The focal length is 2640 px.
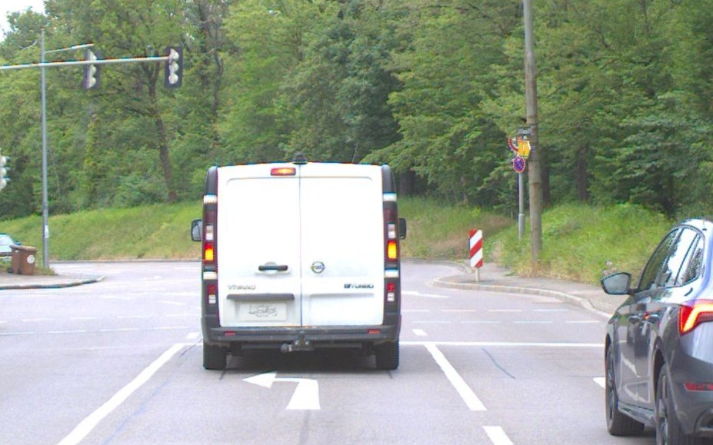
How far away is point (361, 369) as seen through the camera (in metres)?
26.2

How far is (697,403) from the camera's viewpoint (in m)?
14.5

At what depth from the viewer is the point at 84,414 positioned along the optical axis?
2008 centimetres

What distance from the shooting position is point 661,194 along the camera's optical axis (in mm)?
61611

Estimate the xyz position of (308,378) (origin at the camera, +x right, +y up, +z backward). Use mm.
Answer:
(-459, -1464, -24881)

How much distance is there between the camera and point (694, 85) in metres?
61.3

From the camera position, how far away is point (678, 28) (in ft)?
203

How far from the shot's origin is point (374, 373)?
1000 inches

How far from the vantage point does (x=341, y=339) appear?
24.0 meters

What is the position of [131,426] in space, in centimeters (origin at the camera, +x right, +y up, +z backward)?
(-163, -146, -1902)

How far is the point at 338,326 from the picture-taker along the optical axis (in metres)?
24.1
